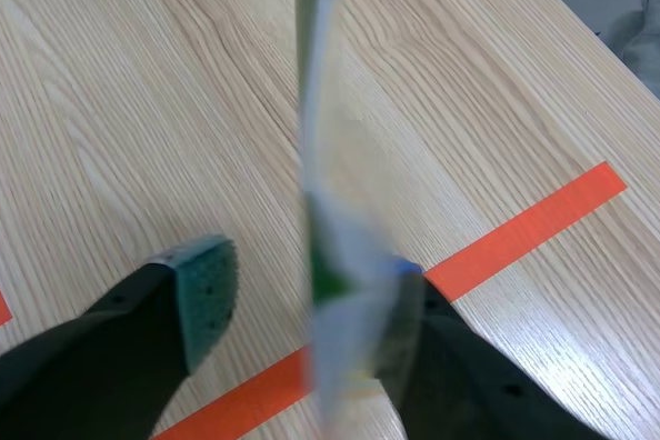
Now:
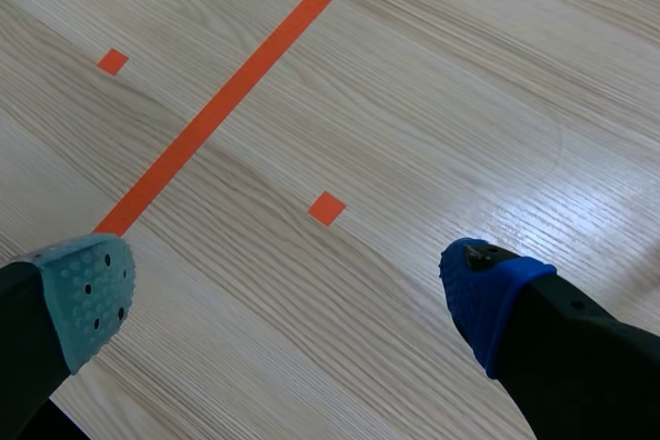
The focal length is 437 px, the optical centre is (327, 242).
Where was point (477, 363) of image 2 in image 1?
out of view
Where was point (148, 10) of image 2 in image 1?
[83, 241]
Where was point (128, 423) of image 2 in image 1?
out of view
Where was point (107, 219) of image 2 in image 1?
out of view
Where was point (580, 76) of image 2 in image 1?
out of view
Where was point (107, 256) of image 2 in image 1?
on the gripper
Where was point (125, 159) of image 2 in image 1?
out of view
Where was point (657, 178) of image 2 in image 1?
out of view
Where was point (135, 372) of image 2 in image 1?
out of view
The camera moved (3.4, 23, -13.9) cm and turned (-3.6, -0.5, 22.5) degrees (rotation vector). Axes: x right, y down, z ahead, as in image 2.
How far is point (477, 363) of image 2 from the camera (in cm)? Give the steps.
In image 1: out of view, so can't triangulate
Estimated depth ≈ 26.7 cm
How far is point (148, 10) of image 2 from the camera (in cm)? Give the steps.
In image 1: (83, 241)
Lens distortion: small
Without the rotation = (83, 241) rotated by (3.6, 0.5, -22.5) degrees = (102, 306)
Parallax in y = 306 − 10 = 296 px
Pixels from centre = 306 − 242 = 64 px
Depth = (focal length × move down − pixels from centre × move ahead) / parallax = (437 × 23 − 64 × (-13.9)) / 296 = (10051 − (-889.6)) / 296 = 10940.6 / 296 = 37.0 cm
